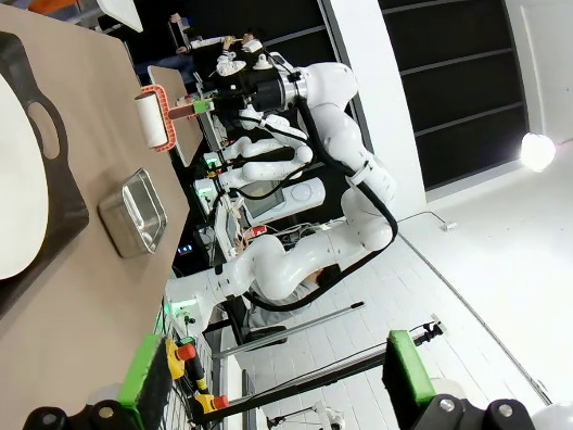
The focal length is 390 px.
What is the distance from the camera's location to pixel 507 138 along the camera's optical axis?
215.93 inches

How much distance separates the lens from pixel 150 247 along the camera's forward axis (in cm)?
62.9

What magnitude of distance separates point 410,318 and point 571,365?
1.579 metres

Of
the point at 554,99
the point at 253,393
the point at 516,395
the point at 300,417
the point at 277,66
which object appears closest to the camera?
the point at 277,66

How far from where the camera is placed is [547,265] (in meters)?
3.325

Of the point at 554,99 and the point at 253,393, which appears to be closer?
the point at 253,393

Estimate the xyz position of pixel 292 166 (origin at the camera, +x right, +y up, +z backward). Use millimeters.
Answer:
(35, 282, -2291)

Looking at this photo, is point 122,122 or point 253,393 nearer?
point 122,122

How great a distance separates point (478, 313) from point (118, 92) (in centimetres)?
335.5

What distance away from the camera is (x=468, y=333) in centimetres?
300.9

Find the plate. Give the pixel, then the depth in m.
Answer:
(2,192), 0.331 m

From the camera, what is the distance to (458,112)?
17.153 ft

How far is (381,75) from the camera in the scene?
4820 mm

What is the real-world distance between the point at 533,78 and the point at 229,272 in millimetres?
5827

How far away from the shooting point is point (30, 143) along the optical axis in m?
0.396

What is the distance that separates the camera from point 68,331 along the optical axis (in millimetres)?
394

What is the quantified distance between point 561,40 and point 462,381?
14.627 feet

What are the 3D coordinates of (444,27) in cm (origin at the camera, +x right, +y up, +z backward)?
(221.3, 262.2, -479.6)
